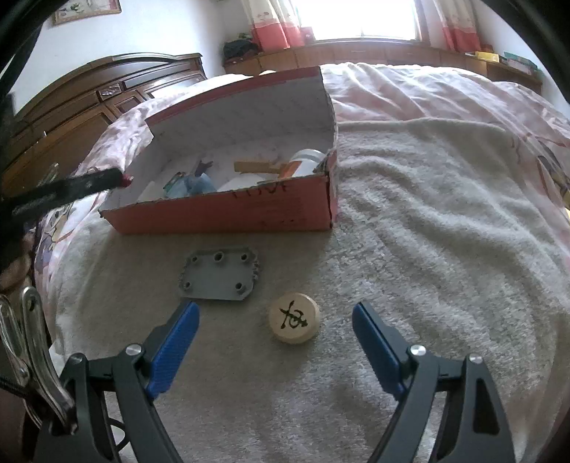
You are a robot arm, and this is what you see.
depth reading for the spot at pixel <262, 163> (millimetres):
203
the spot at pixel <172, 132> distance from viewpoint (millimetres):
296
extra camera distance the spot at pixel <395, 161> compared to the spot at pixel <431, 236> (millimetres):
60
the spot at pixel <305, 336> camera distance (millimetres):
118
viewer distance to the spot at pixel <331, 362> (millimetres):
112
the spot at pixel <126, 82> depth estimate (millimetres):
893
